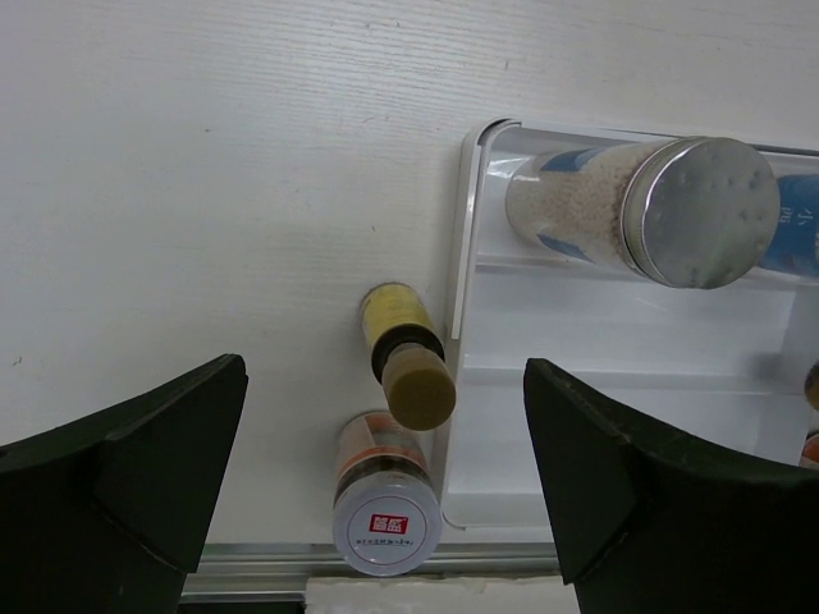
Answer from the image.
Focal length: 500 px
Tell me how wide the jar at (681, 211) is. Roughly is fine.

53 millimetres.

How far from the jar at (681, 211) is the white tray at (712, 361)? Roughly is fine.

244 millimetres.

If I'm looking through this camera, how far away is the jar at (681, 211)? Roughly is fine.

184 millimetres.

